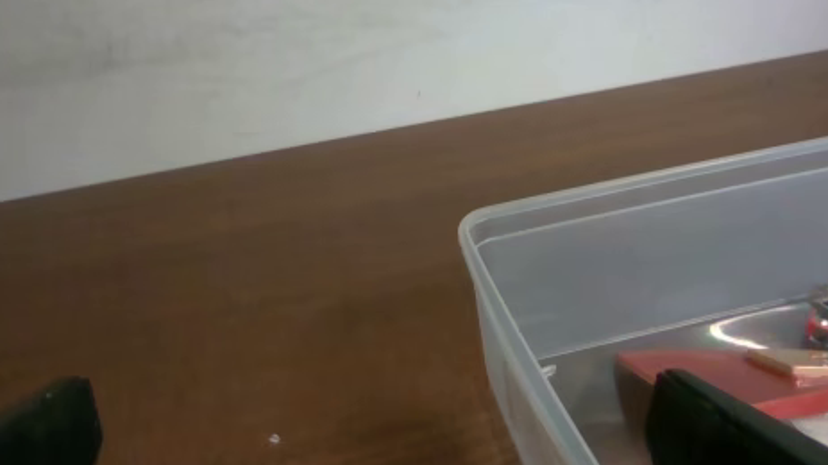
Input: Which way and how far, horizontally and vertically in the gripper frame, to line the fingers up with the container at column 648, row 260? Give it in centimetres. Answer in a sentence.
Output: The alignment correction needed for the container at column 648, row 260 in gripper coordinates is 14.3 cm right and 9.2 cm down.
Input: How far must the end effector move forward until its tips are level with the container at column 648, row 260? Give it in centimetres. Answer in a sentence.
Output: Along where the gripper points, the separation between its tips and the container at column 648, row 260 is 19.0 cm.
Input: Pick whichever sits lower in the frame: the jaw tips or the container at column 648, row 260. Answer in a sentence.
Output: The jaw tips are lower in the frame.
